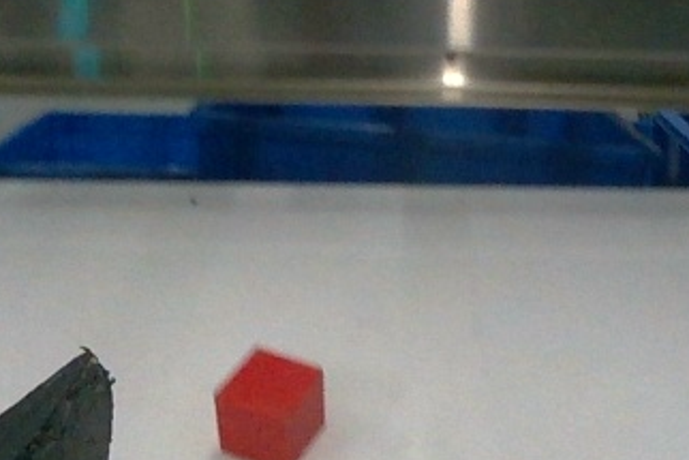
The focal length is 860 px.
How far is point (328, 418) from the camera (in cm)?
39.6
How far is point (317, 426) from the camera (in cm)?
38.0
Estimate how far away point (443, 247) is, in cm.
53.1
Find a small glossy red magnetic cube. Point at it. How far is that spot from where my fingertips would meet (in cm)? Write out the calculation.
Where the fingertips would meet: at (465, 392), depth ≈ 10.1 cm
Small glossy red magnetic cube: at (268, 401), depth ≈ 35.8 cm
Forward = object depth - fingertip depth = 35.8 - 10.1 = 25.7 cm
Right of the fingertips ≈ -5.9 cm
Down from the fingertips ≈ 6.2 cm
Straight-line distance = √(forward² + right² + down²) = √(25.7² + (-5.9)² + 6.2²) = 27.1 cm
